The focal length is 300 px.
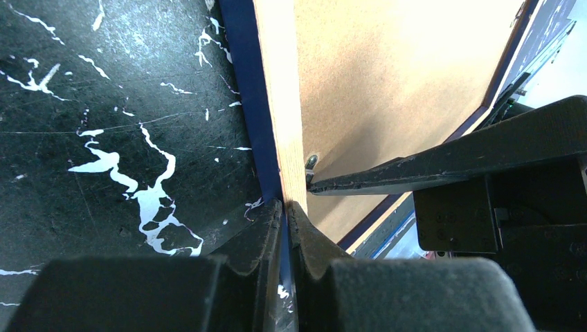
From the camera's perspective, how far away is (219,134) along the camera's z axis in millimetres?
120

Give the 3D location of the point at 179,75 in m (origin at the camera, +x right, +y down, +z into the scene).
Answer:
(-0.035, -0.030, 0.096)

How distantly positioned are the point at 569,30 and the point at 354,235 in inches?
27.42

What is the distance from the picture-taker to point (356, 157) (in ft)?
0.640

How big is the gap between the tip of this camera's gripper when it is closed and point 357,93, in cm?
7.0

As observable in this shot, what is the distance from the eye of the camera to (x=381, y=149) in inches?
8.52

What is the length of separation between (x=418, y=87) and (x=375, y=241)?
236 mm

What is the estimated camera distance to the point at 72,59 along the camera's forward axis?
7.5 cm

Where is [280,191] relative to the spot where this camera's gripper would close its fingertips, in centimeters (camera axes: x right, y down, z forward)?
(-0.1, -0.7, -1.1)

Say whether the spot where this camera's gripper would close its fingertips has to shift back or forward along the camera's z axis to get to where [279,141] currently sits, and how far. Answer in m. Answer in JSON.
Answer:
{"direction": "back", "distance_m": 0.030}

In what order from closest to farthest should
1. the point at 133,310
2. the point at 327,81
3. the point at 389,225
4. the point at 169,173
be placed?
the point at 133,310 < the point at 169,173 < the point at 327,81 < the point at 389,225

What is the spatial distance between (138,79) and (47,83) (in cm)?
2.2

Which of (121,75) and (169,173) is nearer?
(121,75)

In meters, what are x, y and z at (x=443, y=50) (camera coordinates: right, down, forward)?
(0.107, -0.082, 0.204)

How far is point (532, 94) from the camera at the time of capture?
644 millimetres

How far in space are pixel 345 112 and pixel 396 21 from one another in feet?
0.166

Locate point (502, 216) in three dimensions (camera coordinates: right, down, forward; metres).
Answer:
(0.109, 0.024, 0.150)

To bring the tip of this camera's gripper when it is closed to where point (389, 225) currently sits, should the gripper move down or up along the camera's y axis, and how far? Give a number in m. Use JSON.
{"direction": "down", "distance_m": 0.056}

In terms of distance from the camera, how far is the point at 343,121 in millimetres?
161

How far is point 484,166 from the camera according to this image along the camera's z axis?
132mm

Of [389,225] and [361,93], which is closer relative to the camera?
[361,93]

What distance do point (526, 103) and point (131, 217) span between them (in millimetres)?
750

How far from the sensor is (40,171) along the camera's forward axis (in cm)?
8.2

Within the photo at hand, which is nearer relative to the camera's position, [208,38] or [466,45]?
[208,38]

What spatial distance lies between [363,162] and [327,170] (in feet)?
0.143

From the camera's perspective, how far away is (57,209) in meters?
0.091

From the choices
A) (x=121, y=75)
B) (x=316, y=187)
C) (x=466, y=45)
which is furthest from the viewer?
(x=466, y=45)
